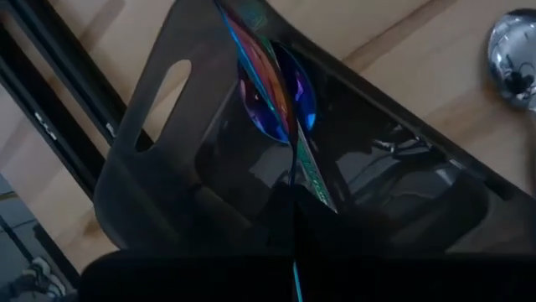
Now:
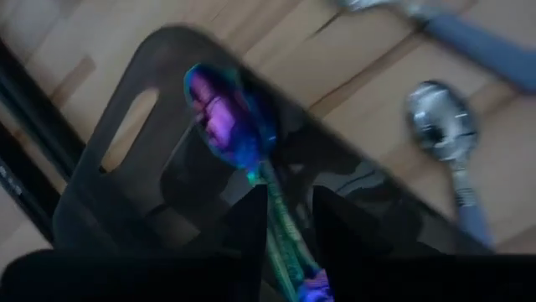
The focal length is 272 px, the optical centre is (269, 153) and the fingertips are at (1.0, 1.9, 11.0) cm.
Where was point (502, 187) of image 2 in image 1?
out of view
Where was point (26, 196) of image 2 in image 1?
[61, 143]
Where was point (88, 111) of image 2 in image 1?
[120, 62]
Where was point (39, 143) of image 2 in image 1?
[74, 93]
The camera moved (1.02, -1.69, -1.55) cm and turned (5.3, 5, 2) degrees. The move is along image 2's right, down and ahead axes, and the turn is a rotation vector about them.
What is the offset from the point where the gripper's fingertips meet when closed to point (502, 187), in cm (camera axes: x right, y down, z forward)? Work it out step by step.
Same point in image 1: out of view, so can't triangulate
Depth by eye ≈ 16.7 cm
Right of the camera ≈ 14.5 cm
Down from the camera ≈ 2.1 cm
Offset = (right, down, depth) − fingertips = (14.5, 2.1, 16.7) − (1.0, 1.9, 11.0) = (13.5, 0.2, 5.7) cm
If I closed now, would that point be between the fingertips? no
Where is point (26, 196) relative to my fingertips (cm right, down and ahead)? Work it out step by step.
Same point in image 1: (61, 143)
Lens distortion: small, but the parallax is too slight for a reliable depth
Depth by eye ≈ 21.7 cm
Right of the camera ≈ -19.7 cm
Down from the camera ≈ 3.5 cm
Offset = (right, down, depth) − fingertips = (-19.7, 3.5, 21.7) − (1.0, 1.9, 11.0) = (-20.7, 1.6, 10.7) cm
If I closed now, would that point be between the fingertips? no
